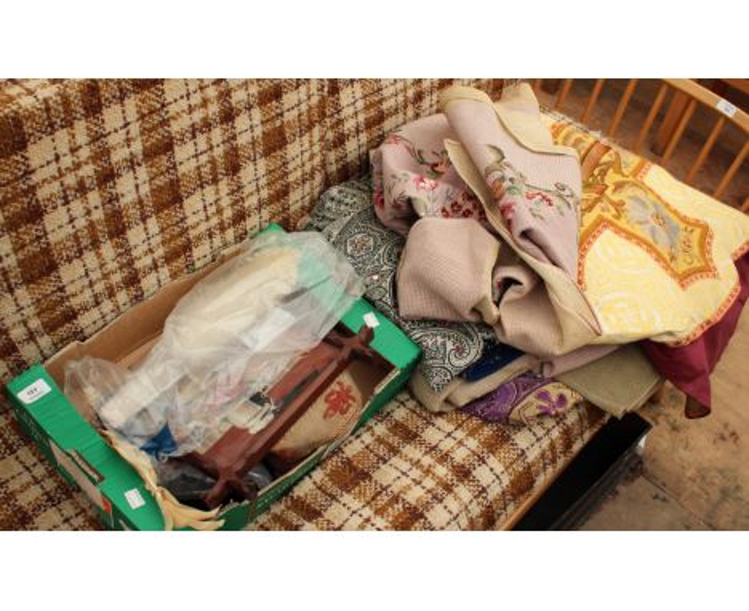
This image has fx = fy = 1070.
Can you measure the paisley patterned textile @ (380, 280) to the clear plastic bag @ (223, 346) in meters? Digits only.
0.27
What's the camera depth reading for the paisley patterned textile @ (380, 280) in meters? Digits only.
1.68
